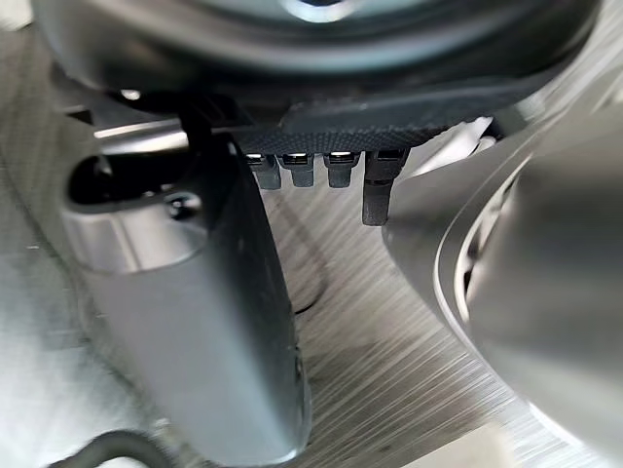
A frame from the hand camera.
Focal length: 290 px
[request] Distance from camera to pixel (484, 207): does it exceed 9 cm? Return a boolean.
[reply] true
